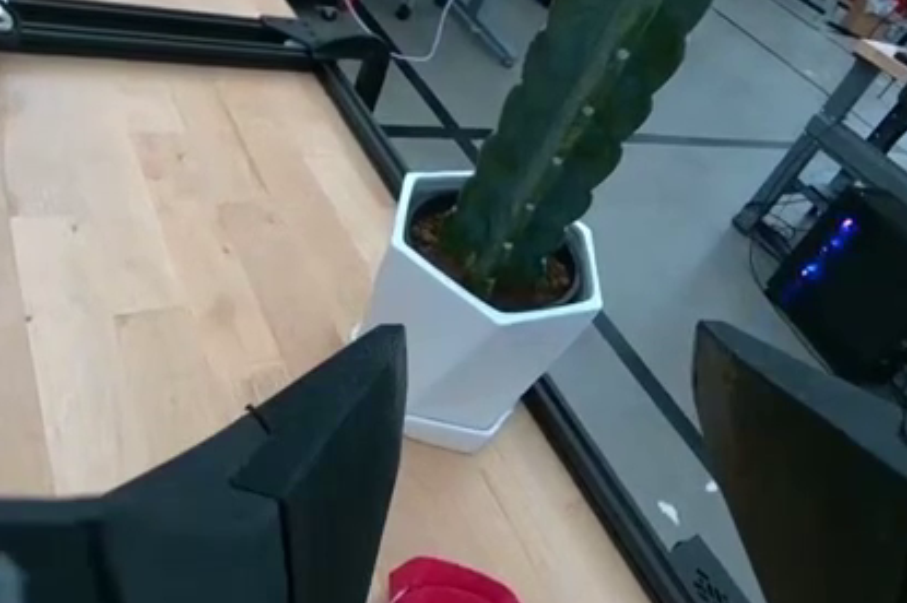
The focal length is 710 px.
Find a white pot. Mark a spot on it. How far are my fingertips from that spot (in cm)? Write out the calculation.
Where the fingertips would meet: at (548, 352), depth ≈ 10.9 cm
White pot: at (488, 326), depth ≈ 37.8 cm
Ahead = object depth - fingertip depth = 37.8 - 10.9 = 26.9 cm
Right of the fingertips ≈ -0.6 cm
Down from the fingertips ≈ 3.2 cm
Distance = √(ahead² + right² + down²) = √(26.9² + (-0.6)² + 3.2²) = 27.1 cm
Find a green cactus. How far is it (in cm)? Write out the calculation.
Position in the image: (597, 64)
Edges: (529, 43), (649, 106)
Apparent span = √((649 - 529)² + (106 - 43)²) = 136 px
True span ≈ 6.8 cm
Distance = focal length × true span / apparent span = 710 × 6.8 / 136 = 35.5 cm
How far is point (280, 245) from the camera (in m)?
0.55
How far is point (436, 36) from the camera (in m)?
3.26
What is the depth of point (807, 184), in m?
2.78
